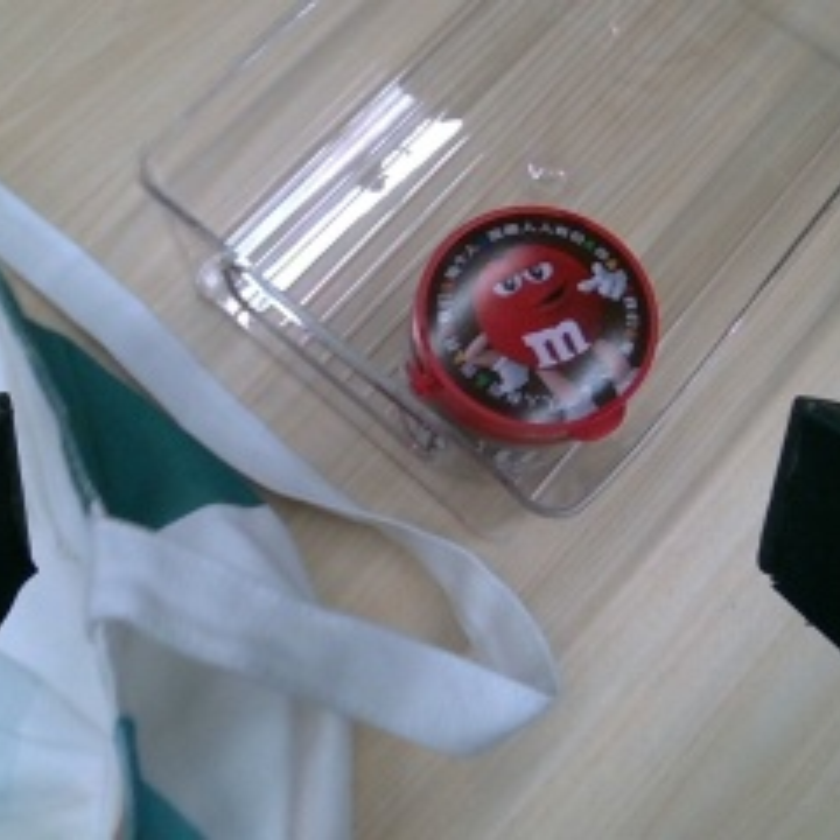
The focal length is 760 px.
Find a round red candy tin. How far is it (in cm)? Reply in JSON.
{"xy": [533, 313], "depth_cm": 19.8}
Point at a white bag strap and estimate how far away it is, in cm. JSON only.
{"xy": [330, 656], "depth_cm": 17.9}
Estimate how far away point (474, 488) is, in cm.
27.1
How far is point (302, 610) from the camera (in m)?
0.179
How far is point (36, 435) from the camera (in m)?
0.198
